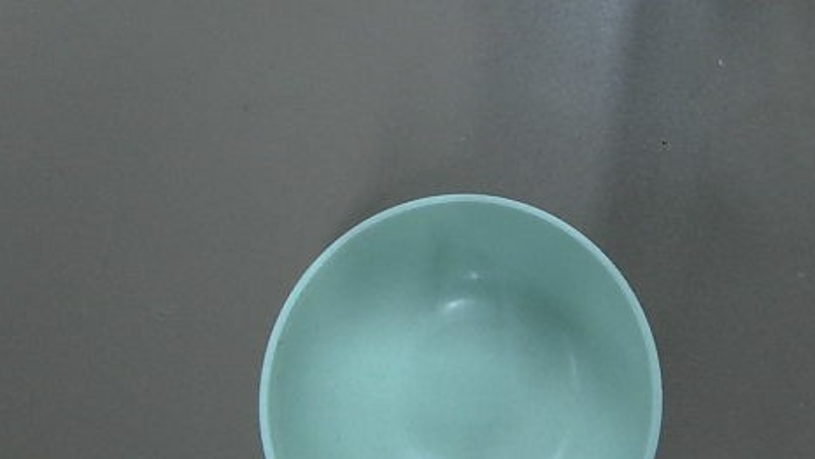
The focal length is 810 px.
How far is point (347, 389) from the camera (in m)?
0.310
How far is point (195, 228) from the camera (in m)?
0.348
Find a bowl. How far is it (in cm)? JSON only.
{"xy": [461, 389], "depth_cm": 32.2}
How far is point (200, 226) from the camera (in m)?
0.349
